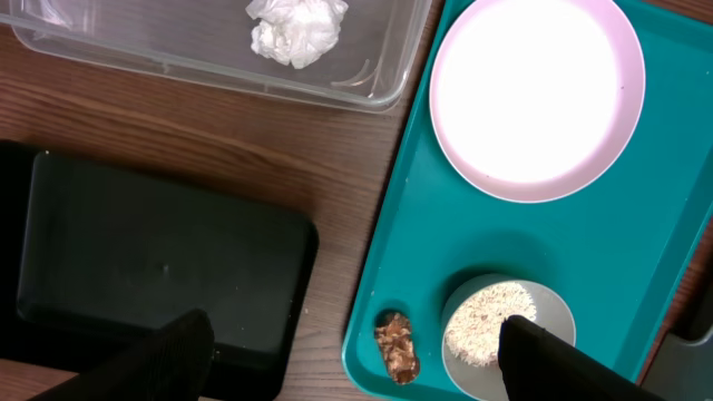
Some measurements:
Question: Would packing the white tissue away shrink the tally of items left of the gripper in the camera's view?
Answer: yes

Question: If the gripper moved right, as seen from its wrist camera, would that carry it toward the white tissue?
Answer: no

